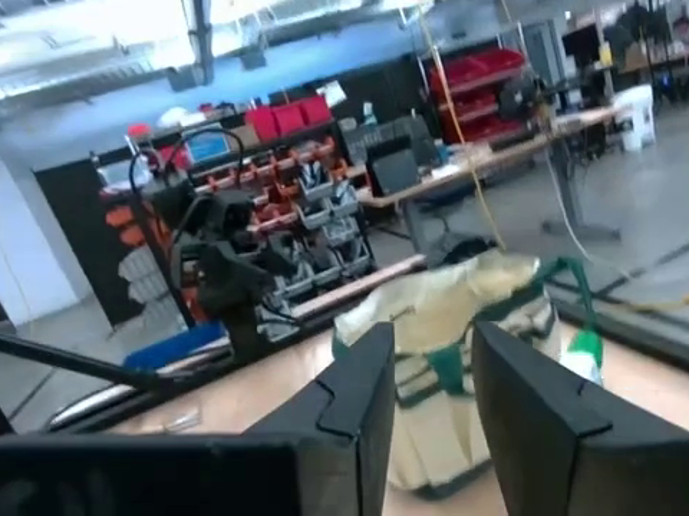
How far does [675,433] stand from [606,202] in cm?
396.5

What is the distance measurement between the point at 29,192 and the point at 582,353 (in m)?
5.742

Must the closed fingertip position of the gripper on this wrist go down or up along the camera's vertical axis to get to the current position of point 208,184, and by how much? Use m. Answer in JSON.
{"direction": "up", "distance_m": 0.378}

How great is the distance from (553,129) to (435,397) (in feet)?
8.930

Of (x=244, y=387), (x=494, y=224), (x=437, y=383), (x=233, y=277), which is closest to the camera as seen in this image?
(x=437, y=383)

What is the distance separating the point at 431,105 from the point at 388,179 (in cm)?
314.9

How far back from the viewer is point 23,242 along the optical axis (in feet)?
16.357

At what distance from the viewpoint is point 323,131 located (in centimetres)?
236.0

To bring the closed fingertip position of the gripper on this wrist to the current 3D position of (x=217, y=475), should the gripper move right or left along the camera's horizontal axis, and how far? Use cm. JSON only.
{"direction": "left", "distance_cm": 3.0}

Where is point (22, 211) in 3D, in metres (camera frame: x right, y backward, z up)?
(-3.230, -4.922, 0.469)

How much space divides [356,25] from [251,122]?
3.338 meters

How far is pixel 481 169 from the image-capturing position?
2.438 metres

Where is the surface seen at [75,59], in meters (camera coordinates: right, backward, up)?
(-2.580, -4.670, 1.918)

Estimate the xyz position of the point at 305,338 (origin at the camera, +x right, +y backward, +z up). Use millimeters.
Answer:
(-63, -775, -135)

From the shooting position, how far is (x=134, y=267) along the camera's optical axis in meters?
2.708

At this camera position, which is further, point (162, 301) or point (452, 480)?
point (162, 301)

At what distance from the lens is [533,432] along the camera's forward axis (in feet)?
0.222

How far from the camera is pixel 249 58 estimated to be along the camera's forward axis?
4921 mm

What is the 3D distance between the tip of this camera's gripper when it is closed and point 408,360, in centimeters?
23.7

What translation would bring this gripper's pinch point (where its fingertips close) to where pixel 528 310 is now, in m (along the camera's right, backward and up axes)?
(0.123, -0.239, -0.022)

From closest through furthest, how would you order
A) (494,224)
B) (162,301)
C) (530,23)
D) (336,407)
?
1. (336,407)
2. (162,301)
3. (494,224)
4. (530,23)

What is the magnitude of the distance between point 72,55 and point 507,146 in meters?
4.302

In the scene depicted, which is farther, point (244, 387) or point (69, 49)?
point (69, 49)

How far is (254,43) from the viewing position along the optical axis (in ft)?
16.086

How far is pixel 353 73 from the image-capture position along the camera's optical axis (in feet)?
16.631

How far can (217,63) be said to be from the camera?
16.046ft
